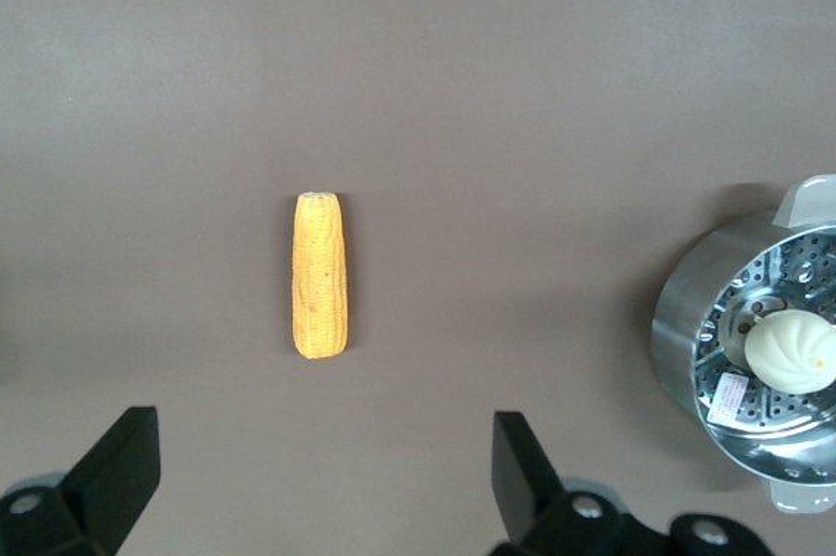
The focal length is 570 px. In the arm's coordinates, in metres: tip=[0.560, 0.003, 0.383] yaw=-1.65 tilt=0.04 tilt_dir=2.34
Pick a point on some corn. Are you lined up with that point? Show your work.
Corn: at (321, 294)
Going straight down, the gripper lands at: (364, 221)
Error right in the image ≈ -0.037 m
Error up in the image ≈ -0.060 m
Image right, in the arm's axes = (cos(yaw), sin(yaw)) = (cos(-1.65), sin(-1.65)) = (-0.079, -0.997)
Image up, in the arm's axes = (-sin(yaw), cos(yaw)) = (0.997, -0.079)
Move = error right × image right + error up × image up = -0.037 × (-0.079, -0.997) + (-0.060) × (0.997, -0.079) = (-0.057, 0.042) m
Target = tip + move = (0.560, 0.003) + (-0.057, 0.042) = (0.503, 0.045) m
Length of the move = √((-0.057)² + 0.042²) = 0.071 m
Lined up (within 0.02 m)? 0.071 ≥ 0.02, so no
